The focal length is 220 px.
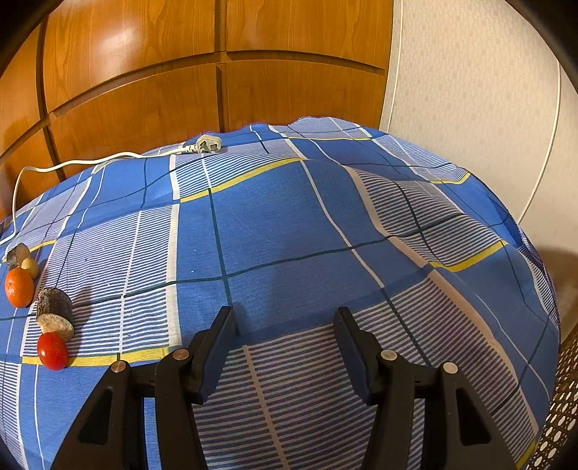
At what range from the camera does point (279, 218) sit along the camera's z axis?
0.610 feet

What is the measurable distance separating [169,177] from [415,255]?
10.17 inches

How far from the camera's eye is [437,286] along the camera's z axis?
127 millimetres

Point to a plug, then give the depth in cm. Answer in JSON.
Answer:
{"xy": [208, 145], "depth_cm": 27.3}

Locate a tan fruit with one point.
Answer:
(30, 268)

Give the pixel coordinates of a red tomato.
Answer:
[52,351]

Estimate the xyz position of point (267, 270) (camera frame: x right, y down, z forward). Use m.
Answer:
(-0.012, 0.012, 0.149)

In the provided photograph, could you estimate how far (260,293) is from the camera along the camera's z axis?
135 mm

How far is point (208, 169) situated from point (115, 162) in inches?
7.85

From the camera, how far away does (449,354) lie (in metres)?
0.09

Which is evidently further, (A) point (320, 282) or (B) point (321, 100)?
(B) point (321, 100)

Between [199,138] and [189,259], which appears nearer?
[189,259]

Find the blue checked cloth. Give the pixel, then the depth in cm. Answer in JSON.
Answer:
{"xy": [289, 224], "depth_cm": 18.2}

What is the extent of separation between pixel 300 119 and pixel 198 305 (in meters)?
0.43

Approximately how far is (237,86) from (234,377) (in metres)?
0.44

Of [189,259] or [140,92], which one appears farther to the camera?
[140,92]

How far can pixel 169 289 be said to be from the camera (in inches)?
5.25

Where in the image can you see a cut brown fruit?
(54,313)

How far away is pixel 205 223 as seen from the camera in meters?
0.18

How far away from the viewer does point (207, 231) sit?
0.17 m

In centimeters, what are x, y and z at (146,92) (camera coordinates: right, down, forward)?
(-24.9, -29.0, 26.4)

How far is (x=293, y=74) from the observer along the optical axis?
337 mm
